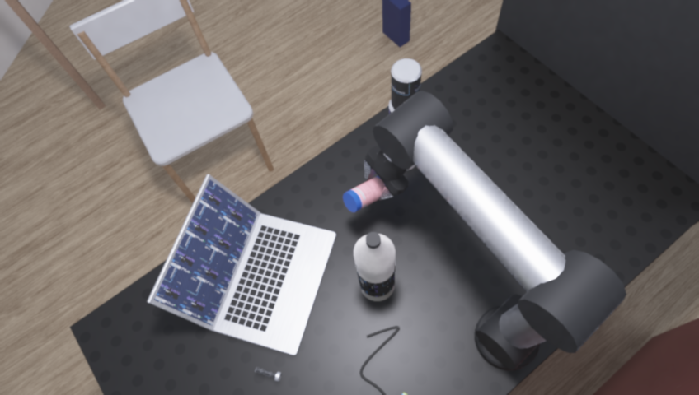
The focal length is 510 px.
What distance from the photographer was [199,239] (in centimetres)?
121.1

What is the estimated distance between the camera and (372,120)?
1497 millimetres

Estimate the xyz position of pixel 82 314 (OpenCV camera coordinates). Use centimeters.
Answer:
(-116.0, 51.1, 220.7)

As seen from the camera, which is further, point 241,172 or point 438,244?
point 241,172

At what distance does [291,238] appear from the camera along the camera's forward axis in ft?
4.39

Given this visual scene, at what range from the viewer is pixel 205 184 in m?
1.23

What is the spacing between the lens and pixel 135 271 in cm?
227.7

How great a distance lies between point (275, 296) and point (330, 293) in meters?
0.14

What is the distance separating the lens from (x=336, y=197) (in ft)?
4.58

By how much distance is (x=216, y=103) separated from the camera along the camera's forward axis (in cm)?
208.2

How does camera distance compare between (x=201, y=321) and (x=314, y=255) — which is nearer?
(x=201, y=321)

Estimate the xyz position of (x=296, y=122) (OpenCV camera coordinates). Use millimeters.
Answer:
(-269, -382, 2570)

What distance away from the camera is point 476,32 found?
2741 mm

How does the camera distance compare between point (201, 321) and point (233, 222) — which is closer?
point (201, 321)

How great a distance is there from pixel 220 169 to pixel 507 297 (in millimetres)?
1648

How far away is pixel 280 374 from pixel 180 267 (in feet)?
1.11

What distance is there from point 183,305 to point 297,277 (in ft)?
0.93
